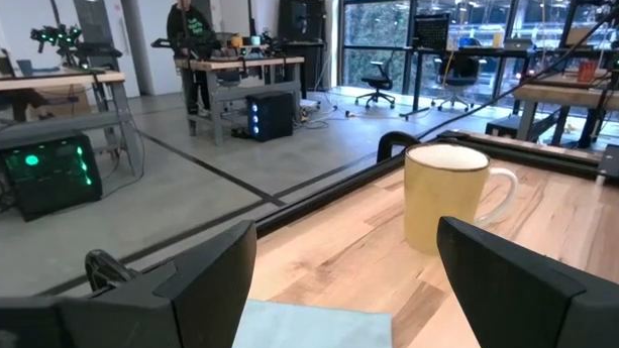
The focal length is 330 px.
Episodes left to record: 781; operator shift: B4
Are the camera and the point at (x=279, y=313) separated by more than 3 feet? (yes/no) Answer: No.
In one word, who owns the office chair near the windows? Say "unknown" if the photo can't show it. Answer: Unknown
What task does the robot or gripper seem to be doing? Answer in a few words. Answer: Possibly reaching for a mug
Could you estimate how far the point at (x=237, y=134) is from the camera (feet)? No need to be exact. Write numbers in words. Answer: Twelve feet.
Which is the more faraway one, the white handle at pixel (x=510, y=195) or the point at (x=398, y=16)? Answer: The point at (x=398, y=16).
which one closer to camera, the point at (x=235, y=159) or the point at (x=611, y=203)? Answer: The point at (x=611, y=203).
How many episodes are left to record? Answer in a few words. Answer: 781 episodes
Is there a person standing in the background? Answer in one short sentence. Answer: Yes, someone is standing behind a workbench.
